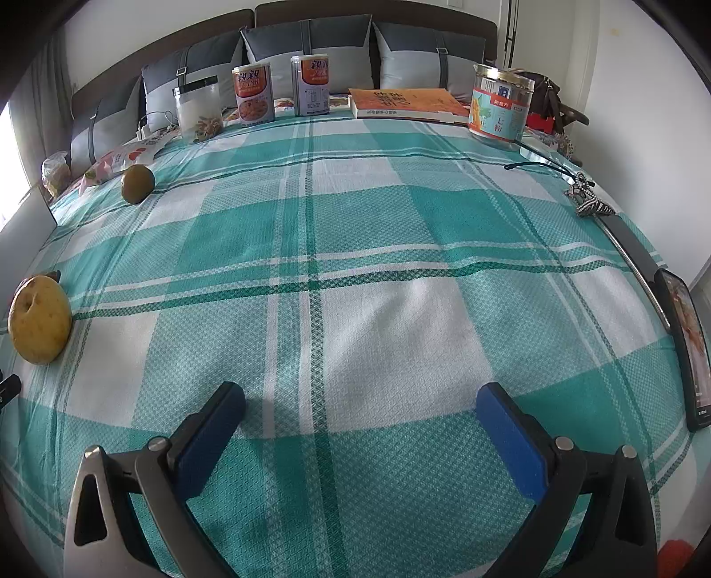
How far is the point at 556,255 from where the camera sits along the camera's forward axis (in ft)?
0.554

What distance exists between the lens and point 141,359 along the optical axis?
11.6 cm

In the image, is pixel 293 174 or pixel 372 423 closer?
pixel 372 423

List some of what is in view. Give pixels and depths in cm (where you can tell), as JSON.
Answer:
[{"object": "tin", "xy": [500, 109], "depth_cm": 27.4}, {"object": "book", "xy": [407, 105], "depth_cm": 36.9}, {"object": "phone", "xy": [687, 347]}, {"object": "jar", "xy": [199, 114], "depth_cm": 33.3}, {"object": "pear", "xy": [40, 326]}]

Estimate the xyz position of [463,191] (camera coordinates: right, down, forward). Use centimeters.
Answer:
(9.1, -10.1, 21.4)

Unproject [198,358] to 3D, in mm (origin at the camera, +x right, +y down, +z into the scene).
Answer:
(-81, 26, 119)

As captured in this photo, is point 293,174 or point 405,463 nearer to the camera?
point 405,463

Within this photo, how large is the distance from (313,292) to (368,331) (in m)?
0.038

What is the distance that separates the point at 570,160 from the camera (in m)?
0.801

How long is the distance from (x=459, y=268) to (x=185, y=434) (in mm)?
159

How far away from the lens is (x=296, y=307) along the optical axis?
0.455 ft

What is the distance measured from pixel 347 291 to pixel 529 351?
102mm

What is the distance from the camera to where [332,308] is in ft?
0.455

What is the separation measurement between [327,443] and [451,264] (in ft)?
0.396

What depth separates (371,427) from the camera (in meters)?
0.102

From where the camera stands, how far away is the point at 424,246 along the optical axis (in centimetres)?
16.8

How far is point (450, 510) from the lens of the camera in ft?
0.260

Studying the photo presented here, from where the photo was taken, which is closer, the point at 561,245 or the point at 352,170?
the point at 561,245
